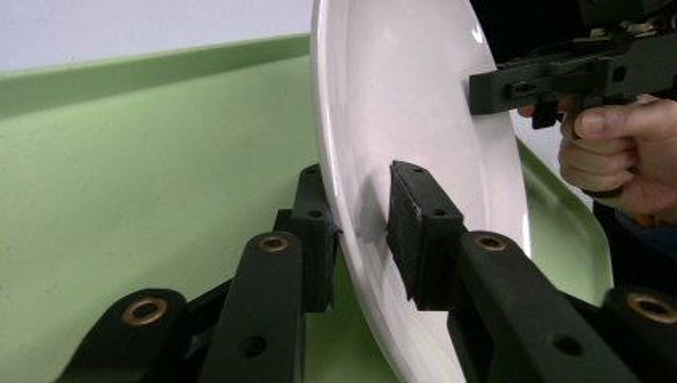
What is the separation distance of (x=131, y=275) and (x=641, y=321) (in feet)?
0.40

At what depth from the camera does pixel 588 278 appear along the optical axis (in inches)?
10.33

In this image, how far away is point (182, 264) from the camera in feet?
0.37

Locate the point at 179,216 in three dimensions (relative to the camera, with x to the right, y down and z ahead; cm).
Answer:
(-5.5, 0.8, 12.0)

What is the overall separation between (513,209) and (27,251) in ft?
0.74

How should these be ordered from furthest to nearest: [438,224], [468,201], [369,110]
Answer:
[468,201]
[369,110]
[438,224]

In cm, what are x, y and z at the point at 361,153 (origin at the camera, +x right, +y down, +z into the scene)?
(0.8, -1.3, 11.9)

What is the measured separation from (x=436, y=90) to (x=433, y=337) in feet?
0.42

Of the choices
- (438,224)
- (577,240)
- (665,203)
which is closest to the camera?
(438,224)

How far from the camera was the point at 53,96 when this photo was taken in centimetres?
11.6

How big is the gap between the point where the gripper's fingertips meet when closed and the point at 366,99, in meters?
0.04

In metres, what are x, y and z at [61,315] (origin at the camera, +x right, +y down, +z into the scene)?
(-0.072, 0.032, 0.089)

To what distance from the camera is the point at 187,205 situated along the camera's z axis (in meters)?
0.12

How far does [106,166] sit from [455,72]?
18.2 centimetres

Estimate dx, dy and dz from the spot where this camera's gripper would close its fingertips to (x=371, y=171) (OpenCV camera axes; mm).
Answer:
(1, -9, 10)

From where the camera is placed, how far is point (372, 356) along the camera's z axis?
0.426ft

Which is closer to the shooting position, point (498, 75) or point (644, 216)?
point (498, 75)

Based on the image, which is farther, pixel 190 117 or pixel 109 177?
pixel 190 117

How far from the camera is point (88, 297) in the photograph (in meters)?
0.09

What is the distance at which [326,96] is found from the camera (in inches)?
3.39

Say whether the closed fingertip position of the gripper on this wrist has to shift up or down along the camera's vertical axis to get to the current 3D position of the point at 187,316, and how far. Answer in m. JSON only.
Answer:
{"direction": "down", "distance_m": 0.020}

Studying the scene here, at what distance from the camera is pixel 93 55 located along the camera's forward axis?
142 mm

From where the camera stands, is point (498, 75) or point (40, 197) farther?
point (498, 75)

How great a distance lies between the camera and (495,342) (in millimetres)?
55

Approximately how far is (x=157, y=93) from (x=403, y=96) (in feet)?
0.35

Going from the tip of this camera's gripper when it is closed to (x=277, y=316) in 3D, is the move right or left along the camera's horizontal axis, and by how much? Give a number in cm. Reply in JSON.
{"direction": "left", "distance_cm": 2.0}
